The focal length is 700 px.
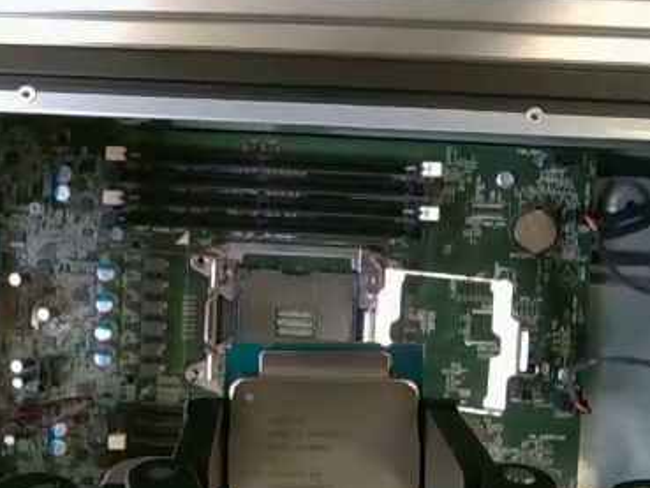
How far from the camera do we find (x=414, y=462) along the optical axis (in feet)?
0.53

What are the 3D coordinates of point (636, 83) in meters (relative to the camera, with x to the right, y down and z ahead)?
(0.084, -0.043, 0.193)

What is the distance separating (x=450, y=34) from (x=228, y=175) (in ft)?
0.45

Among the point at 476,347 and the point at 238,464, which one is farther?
the point at 476,347

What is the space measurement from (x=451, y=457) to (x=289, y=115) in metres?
0.10

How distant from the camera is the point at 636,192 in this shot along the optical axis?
366mm

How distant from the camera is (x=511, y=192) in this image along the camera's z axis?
346mm

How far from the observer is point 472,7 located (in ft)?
1.18

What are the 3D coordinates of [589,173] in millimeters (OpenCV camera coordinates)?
(128, -35, 348)

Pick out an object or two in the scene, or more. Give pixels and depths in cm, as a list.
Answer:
- cpu (325, 458): 15.9 cm

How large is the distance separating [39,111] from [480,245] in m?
0.23

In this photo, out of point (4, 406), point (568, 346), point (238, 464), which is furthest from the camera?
point (568, 346)

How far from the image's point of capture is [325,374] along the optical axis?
0.16m

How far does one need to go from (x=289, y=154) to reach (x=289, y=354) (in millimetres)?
188

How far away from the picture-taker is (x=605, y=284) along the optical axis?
1.211 ft

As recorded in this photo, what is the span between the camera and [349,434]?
0.16 meters

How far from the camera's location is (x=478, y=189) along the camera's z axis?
1.130ft

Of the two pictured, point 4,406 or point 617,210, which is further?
point 617,210
